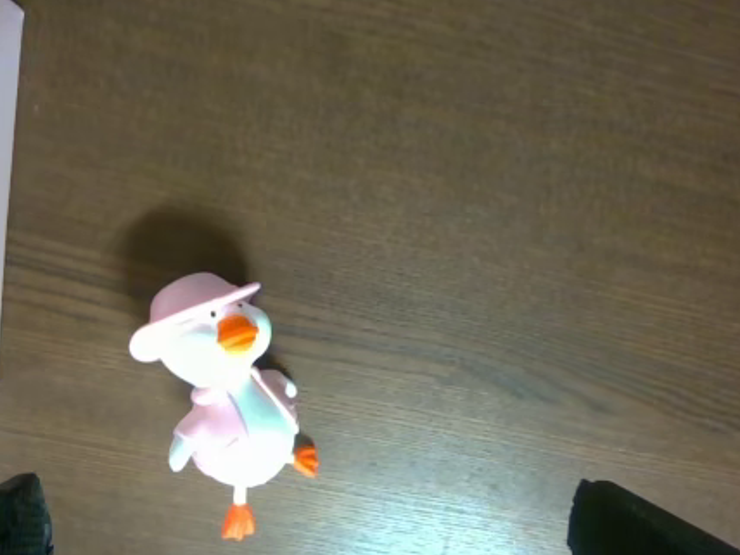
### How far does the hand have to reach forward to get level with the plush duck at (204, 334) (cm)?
14.8 cm

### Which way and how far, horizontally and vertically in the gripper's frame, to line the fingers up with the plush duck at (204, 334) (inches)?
2.0 in to the left, then 1.8 in down

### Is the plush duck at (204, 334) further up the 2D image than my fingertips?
yes

